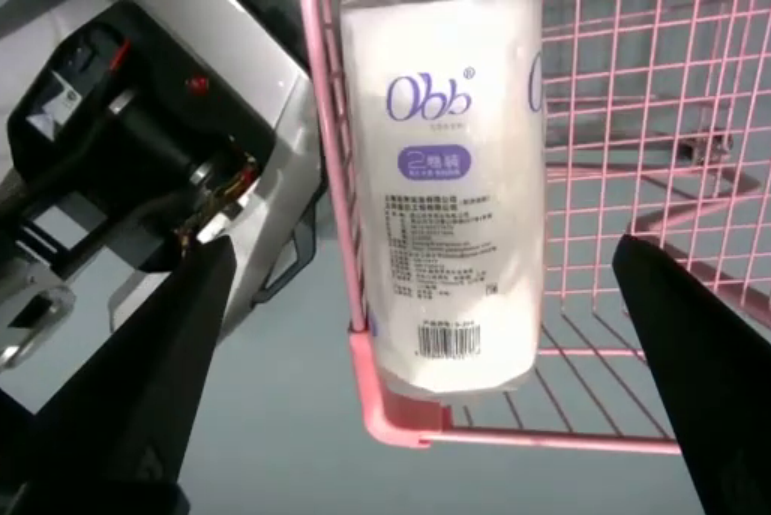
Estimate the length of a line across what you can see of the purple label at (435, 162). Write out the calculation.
True size ≈ 2.4 cm
Edges: (398, 162), (468, 162)
Apparent size = 468 - 398 = 70 px
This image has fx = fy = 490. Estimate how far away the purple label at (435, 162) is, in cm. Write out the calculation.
Depth = focal length × true size / apparent size = 490 × 2.4 / 70 = 16.8 cm
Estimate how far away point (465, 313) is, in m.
0.187
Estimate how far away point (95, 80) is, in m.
0.677
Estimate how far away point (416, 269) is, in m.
0.183
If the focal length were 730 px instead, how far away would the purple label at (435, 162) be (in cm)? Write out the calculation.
Depth = focal length × true size / apparent size = 730 × 2.4 / 70 = 25.0 cm
